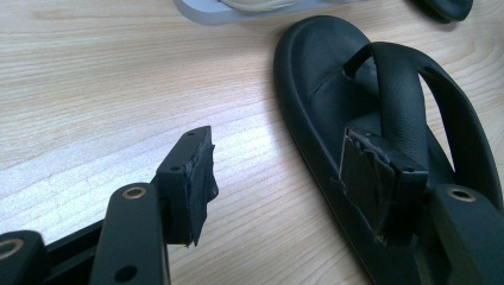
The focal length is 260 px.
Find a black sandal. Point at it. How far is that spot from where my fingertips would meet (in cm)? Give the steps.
Where the fingertips would meet: at (275, 147), depth ≈ 11.2 cm
Black sandal: at (352, 107), depth ≈ 19.8 cm
Ahead = object depth - fingertip depth = 19.8 - 11.2 = 8.6 cm
Right of the fingertips ≈ 6.7 cm
Down from the fingertips ≈ -2.9 cm
Total distance = sqrt(ahead^2 + right^2 + down^2) = sqrt(8.6^2 + 6.7^2 + (-2.9)^2) = 11.3 cm
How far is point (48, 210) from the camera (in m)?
0.128
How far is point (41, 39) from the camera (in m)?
0.157
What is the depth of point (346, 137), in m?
0.102
